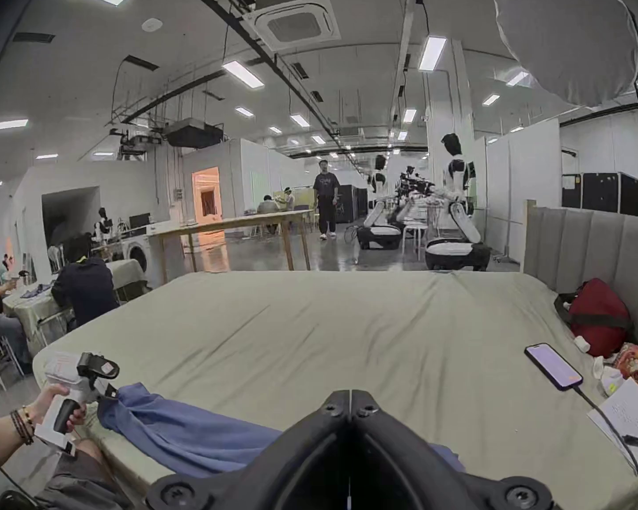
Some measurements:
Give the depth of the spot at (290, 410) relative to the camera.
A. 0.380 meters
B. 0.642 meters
A. 0.380 meters
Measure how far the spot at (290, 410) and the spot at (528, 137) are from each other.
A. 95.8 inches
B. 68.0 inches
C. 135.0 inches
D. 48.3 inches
C. 135.0 inches
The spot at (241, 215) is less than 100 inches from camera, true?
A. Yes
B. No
B. No
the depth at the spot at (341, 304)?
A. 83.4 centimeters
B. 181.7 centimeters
A. 83.4 centimeters
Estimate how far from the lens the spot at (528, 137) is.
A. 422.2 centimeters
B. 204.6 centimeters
B. 204.6 centimeters
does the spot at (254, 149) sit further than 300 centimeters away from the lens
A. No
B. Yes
B. Yes
